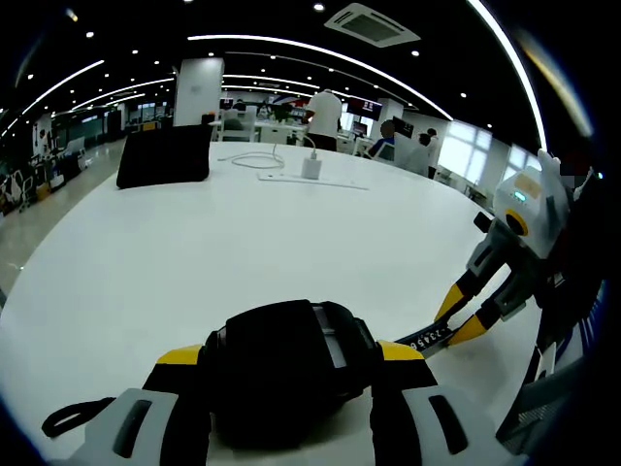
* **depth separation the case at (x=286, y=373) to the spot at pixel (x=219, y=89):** 4.025 m.
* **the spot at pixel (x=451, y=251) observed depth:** 0.335 m.
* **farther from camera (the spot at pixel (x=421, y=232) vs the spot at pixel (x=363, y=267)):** The spot at pixel (x=421, y=232).
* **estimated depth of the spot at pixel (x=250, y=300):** 0.177 m.
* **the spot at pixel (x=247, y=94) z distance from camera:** 4.864 m.
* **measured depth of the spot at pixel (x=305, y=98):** 5.003 m.
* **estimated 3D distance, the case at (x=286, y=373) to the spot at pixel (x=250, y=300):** 0.122 m.
